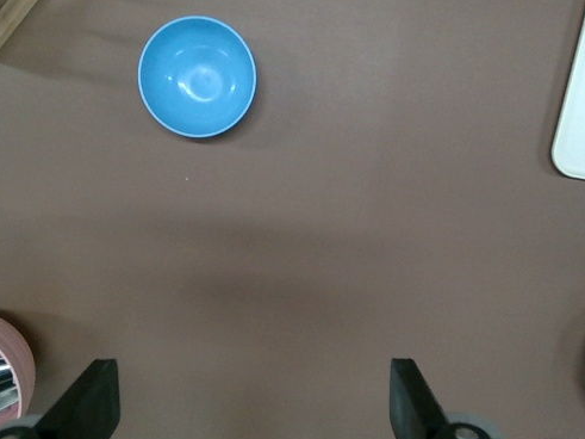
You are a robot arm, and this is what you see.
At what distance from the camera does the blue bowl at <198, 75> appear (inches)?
22 in
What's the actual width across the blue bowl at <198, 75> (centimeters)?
13 cm
